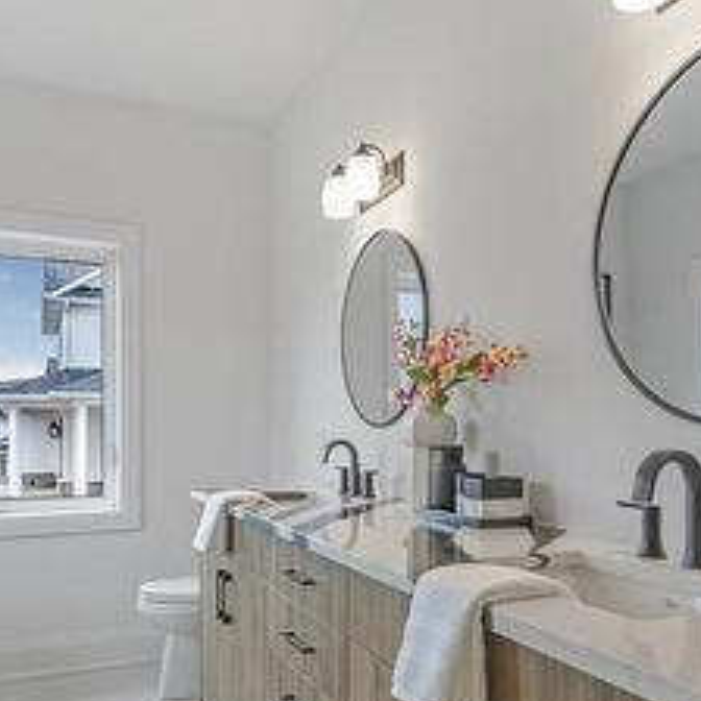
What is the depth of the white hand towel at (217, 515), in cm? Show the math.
Edge pixels: (193, 549), (260, 492)
Physical size ~ 29.8 cm
Size in the image = sqrt((260 - 193)**2 + (549 - 492)**2) = 88 px
Focal length ~ 760 px
Depth = focal length * physical size / size in the image = 760 * 29.8 / 88 = 257.4 cm
